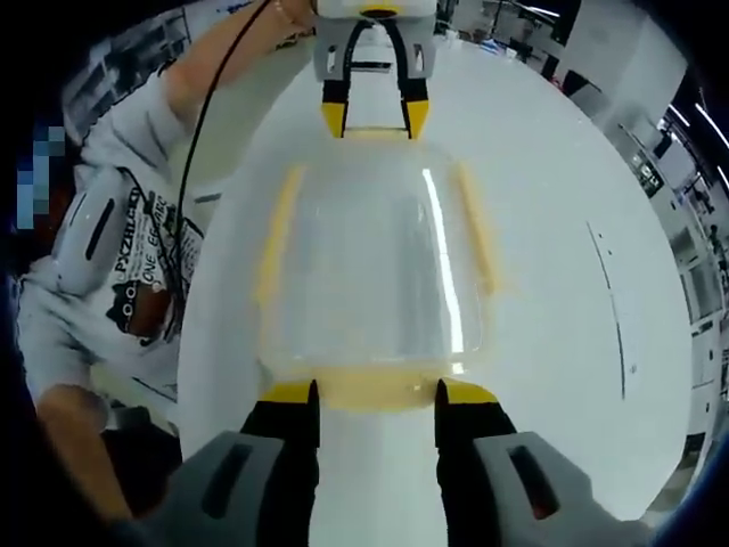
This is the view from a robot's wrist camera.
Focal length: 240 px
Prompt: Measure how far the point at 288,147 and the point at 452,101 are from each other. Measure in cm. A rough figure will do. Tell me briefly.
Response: approx 36 centimetres

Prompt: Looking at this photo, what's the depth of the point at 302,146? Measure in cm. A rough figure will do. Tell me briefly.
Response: Estimated at 30 centimetres.

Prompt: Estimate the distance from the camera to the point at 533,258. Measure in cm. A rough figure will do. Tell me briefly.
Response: Roughly 25 centimetres.

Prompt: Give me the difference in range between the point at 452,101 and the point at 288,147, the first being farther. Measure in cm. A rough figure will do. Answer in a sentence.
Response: Depth difference is 10 centimetres.

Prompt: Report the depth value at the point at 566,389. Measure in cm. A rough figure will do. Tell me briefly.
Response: Roughly 18 centimetres.

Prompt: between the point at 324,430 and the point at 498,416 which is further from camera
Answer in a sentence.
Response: That would be the point at 324,430.

